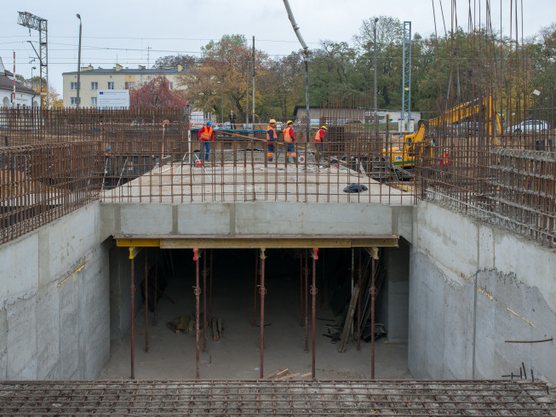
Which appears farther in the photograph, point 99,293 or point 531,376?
point 99,293

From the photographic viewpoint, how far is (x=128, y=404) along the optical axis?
674cm

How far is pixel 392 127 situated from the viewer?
4372cm

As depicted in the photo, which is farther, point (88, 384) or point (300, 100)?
point (300, 100)

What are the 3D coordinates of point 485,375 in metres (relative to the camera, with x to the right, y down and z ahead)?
(3.09, 2.49, 8.78)

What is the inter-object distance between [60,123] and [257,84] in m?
33.3

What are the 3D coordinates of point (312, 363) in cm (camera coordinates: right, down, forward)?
(71, 326, 1233)

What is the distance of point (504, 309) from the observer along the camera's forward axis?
813 centimetres

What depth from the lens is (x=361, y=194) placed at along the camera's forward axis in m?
13.9

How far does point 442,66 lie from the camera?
41.0 meters

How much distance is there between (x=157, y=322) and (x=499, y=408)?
33.9 ft

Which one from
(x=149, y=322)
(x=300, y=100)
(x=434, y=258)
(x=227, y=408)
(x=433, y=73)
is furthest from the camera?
(x=300, y=100)

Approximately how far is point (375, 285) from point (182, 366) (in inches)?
197

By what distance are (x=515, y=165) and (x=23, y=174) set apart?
7205mm

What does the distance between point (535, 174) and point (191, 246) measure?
6.99m

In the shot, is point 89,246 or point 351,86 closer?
point 89,246

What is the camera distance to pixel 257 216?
40.2 ft

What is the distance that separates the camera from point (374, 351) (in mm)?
12350

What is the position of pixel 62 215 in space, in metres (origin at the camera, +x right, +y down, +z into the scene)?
(-3.72, 0.12, 10.06)

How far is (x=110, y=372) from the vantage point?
1228 cm

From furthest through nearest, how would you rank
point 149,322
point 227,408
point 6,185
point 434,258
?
point 149,322, point 434,258, point 6,185, point 227,408

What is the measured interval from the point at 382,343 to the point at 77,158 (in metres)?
7.94

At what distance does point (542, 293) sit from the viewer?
7.07 m
